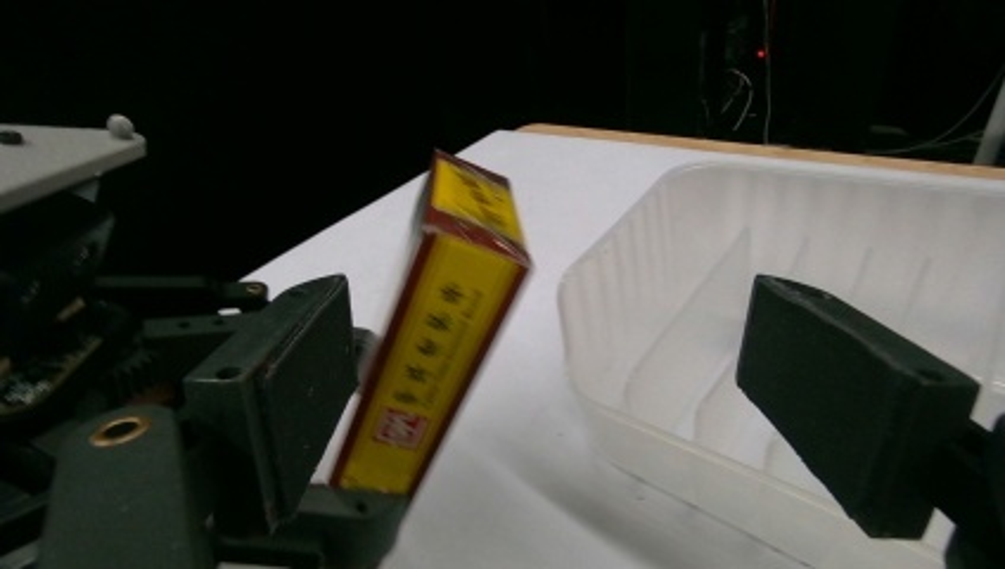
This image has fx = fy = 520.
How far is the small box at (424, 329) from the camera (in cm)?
10.9
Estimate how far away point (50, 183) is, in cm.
11.5
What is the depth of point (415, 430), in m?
0.119
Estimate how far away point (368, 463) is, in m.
0.123
